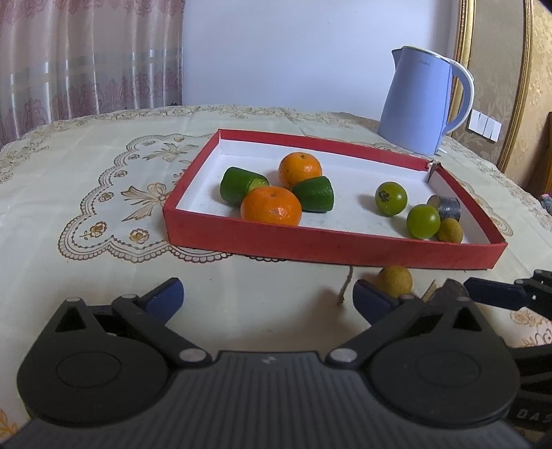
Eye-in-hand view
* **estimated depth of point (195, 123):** 0.432 m
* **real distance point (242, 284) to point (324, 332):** 0.061 m
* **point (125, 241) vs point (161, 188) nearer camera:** point (125, 241)
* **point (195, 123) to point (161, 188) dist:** 0.232 m
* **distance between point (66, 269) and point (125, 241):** 0.056 m
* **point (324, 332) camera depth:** 0.140 m
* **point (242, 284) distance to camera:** 0.165 m
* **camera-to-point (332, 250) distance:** 0.175 m
